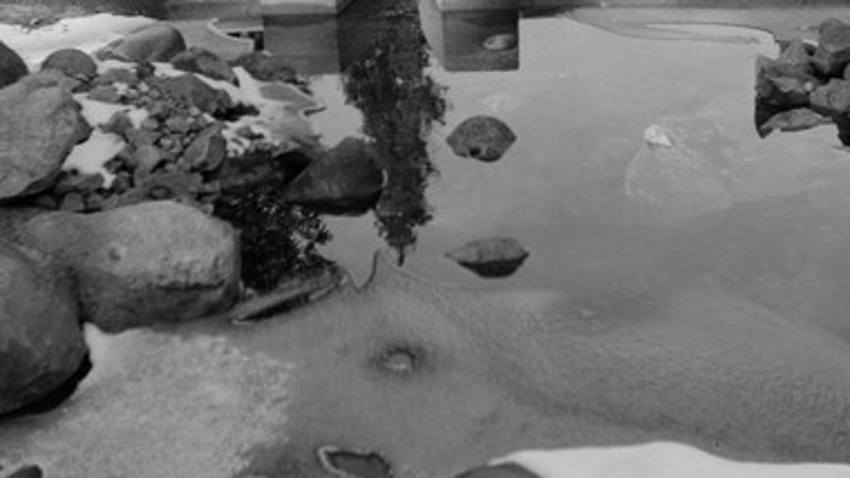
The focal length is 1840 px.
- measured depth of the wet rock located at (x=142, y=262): 3.7 m.
